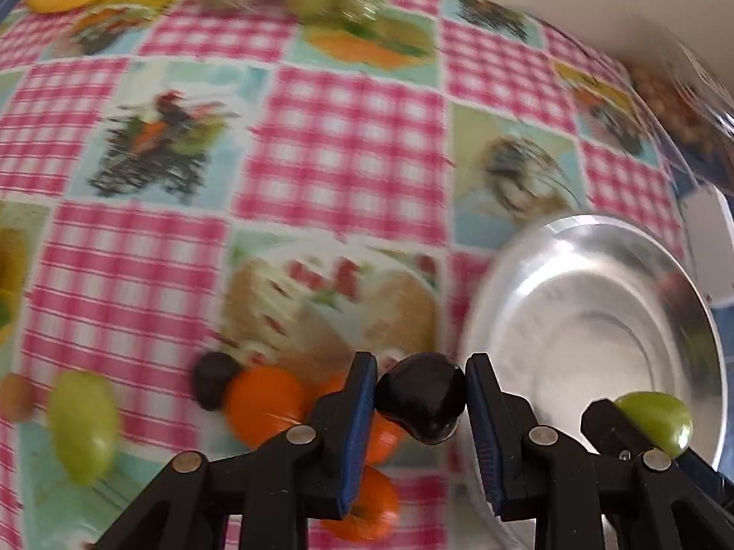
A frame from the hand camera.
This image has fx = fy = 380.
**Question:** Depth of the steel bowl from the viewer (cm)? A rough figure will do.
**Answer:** 24cm

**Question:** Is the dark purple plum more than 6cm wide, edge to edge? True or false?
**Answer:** false

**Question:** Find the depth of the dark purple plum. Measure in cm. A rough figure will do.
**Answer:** 11cm

